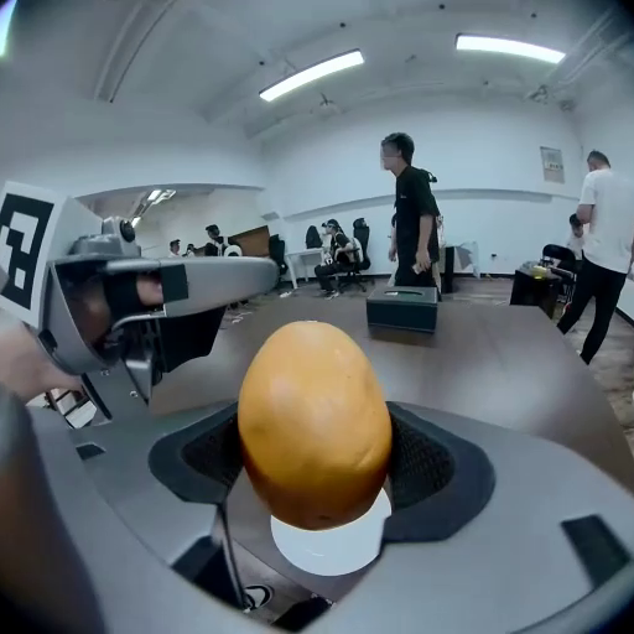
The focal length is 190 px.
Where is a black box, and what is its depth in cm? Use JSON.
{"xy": [393, 307], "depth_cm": 51.6}
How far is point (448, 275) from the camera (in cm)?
194.8
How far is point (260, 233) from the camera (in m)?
3.68
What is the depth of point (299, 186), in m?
2.86
